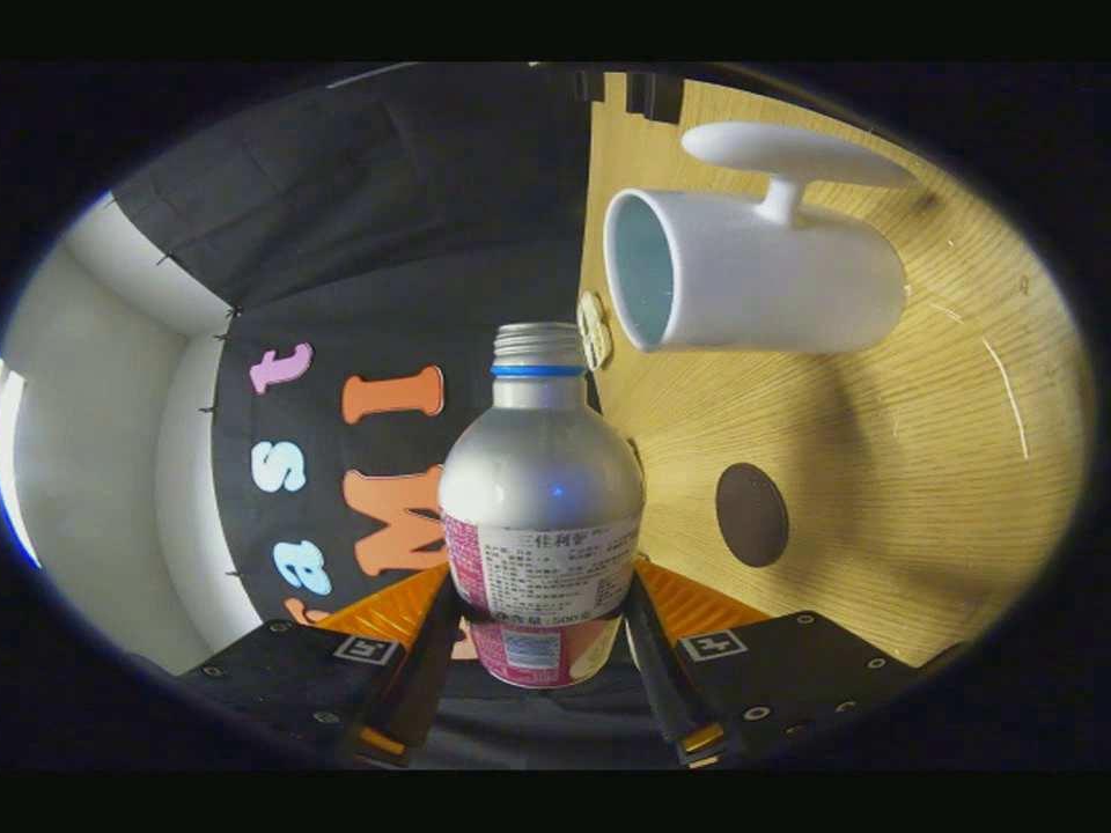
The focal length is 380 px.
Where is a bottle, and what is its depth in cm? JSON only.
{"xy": [543, 476], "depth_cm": 9.4}
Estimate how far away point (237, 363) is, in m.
1.017
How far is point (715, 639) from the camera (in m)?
0.068
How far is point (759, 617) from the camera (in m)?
0.081
